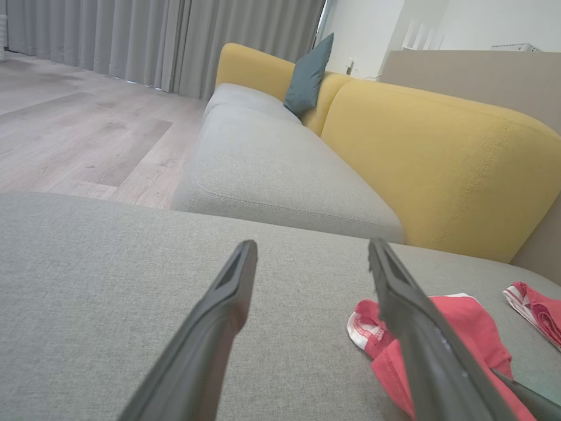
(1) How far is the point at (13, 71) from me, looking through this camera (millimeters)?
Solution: 2373 mm.
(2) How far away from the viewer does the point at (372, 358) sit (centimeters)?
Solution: 24.8 cm.
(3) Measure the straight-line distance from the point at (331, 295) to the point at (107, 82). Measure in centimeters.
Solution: 340.2 cm.
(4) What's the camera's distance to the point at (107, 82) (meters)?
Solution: 2.932 m.
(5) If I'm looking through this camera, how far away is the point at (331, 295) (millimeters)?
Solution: 313 mm.
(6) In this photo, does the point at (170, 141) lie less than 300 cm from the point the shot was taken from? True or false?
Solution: True.
